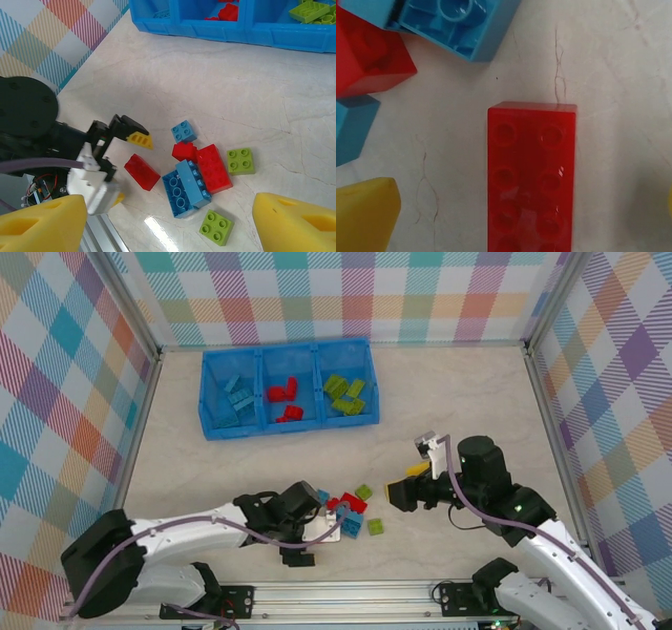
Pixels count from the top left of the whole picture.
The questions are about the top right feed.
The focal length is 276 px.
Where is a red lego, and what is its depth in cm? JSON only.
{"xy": [530, 171], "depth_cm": 9.7}
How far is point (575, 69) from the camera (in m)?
0.110
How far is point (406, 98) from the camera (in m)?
0.125
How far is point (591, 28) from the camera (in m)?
0.107
